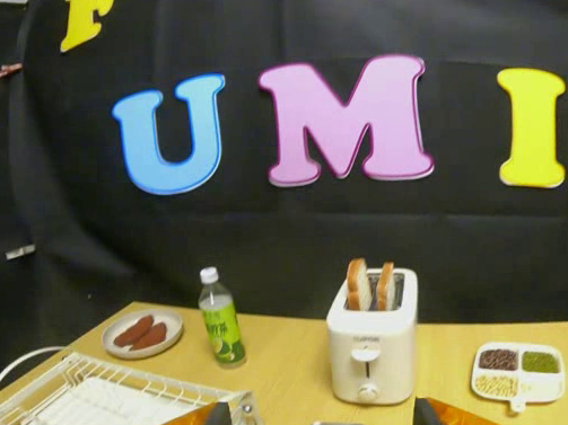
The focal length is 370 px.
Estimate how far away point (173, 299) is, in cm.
97.6
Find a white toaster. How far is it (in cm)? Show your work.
Position in the image: (372, 334)
Opposite edges: (329, 336), (414, 336)
Size in pixels = 414 − 329 = 85 px
Real size ≈ 11.6 cm
Depth = focal length × real size / size in pixels = 370 × 11.6 / 85 = 50.5 cm
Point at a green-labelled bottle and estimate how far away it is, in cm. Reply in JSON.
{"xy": [216, 300], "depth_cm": 61.0}
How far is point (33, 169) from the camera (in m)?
0.870
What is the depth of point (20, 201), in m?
0.873
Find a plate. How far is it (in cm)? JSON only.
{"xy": [165, 317], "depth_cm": 82.5}
